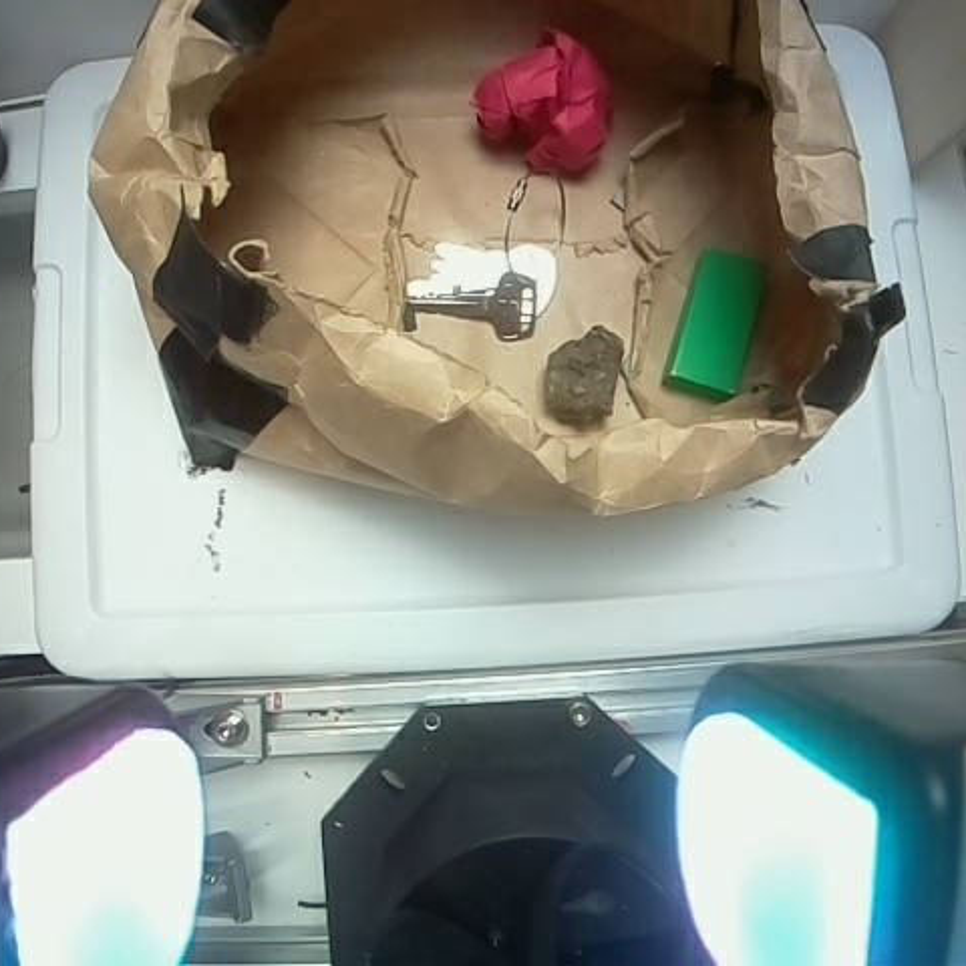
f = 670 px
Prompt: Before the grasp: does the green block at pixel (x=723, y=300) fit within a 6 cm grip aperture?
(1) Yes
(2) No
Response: 1

